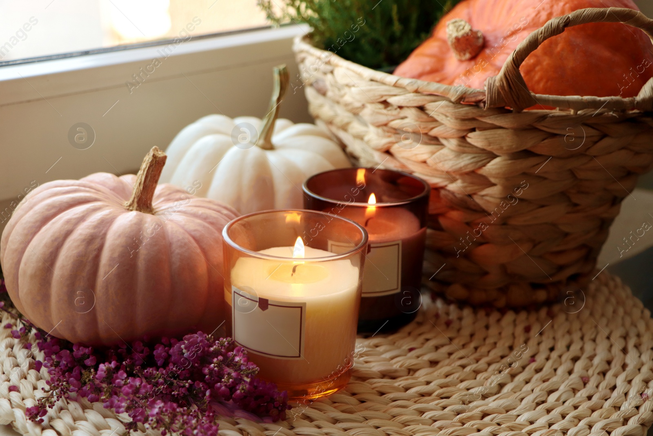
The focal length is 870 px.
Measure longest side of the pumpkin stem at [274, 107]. approximately 62 mm
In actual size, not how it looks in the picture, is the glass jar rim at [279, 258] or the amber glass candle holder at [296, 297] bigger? the amber glass candle holder
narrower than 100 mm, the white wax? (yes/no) yes
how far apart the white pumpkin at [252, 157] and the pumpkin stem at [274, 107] approximately 41 mm
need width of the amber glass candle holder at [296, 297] approximately 72 mm
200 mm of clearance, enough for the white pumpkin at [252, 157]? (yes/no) yes
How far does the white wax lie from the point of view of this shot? approximately 459 mm
